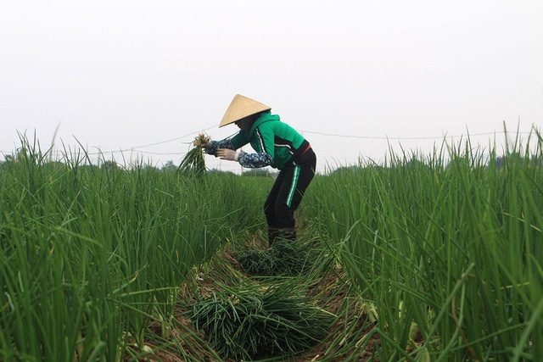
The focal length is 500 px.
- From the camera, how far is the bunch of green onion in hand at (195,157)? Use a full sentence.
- In this image, the depth of the bunch of green onion in hand at (195,157) is roughly 421 cm.
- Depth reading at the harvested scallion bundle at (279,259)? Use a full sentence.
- The camera's distance to the harvested scallion bundle at (279,259) comes out to 340 cm.
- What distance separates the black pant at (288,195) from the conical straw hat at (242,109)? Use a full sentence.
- The conical straw hat at (242,109) lies at a distance from the black pant at (288,195) of about 78 cm.
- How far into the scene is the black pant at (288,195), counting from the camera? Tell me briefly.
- The black pant at (288,195) sits 404 cm from the camera.
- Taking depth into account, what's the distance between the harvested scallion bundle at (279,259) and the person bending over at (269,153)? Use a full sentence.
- Between the harvested scallion bundle at (279,259) and the person bending over at (269,153), the distance is 85 cm.
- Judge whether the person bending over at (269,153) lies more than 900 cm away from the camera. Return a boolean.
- false
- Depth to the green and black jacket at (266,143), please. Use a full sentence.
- Along the camera's viewing axis, the green and black jacket at (266,143) is 380 cm out.
